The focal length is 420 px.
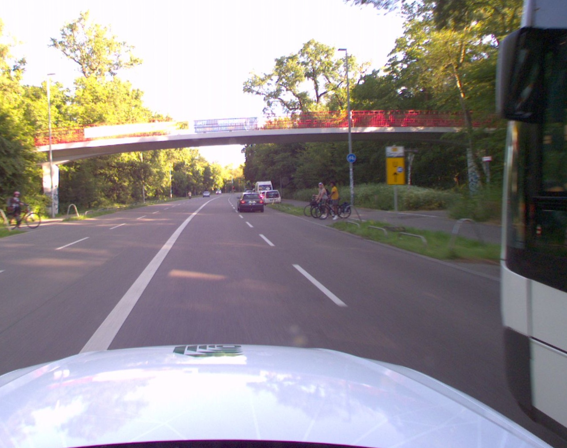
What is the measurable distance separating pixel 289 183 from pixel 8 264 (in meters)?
57.1

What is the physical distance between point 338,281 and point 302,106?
57619 mm

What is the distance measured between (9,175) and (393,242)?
2158 centimetres

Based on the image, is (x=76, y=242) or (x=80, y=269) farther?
(x=76, y=242)

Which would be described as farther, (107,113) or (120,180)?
(120,180)

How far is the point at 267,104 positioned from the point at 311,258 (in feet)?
193

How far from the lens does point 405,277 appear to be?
25.4 feet

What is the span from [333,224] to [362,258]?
7932 millimetres

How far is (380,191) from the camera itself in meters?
29.0

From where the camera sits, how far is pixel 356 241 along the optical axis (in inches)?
508

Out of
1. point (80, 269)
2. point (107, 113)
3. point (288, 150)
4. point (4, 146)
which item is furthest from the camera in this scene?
point (288, 150)

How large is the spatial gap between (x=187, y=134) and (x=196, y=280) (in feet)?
95.8

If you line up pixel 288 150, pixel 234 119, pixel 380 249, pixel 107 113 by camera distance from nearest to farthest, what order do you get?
pixel 380 249 → pixel 234 119 → pixel 107 113 → pixel 288 150

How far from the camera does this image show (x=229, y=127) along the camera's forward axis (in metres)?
31.2

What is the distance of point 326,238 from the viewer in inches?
530

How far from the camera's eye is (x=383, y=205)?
26.0 m

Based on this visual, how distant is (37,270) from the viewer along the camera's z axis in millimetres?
7591

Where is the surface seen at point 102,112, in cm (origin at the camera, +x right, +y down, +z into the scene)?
(-1752, -1065, 3721)

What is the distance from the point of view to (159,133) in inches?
1183

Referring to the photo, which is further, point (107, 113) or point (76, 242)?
point (107, 113)

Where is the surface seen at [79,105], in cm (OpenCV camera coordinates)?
(-2073, -1192, 3859)

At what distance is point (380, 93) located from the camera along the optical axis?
47.2m

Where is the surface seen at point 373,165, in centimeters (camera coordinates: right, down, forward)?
(1104, -752, 5610)
